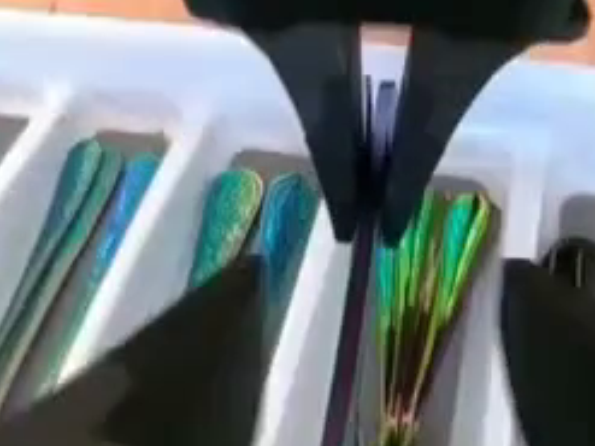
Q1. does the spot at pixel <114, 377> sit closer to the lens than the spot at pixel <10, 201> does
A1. Yes.

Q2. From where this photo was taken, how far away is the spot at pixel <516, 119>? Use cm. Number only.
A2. 26.1

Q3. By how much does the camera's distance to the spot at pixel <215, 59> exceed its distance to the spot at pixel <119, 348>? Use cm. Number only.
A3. 19.5

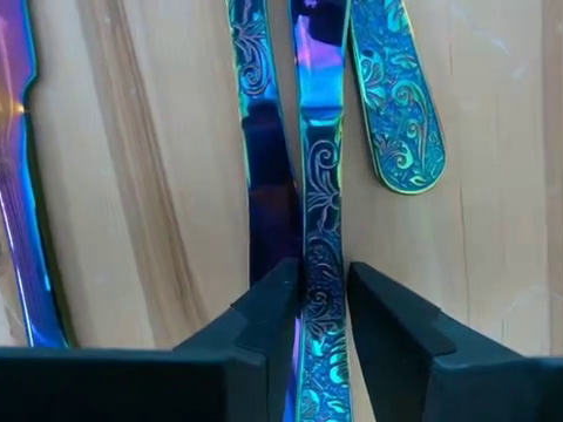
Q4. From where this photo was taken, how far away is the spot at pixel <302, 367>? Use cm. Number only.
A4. 9.9

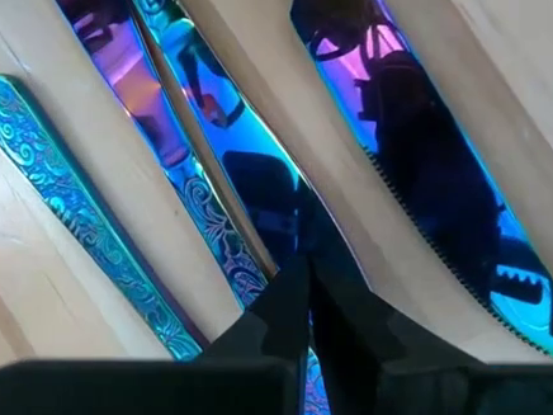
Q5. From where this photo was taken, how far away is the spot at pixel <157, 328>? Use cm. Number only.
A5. 11.6

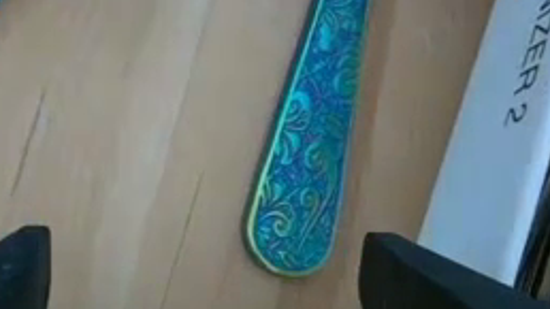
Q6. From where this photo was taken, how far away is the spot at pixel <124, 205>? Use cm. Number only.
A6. 13.5

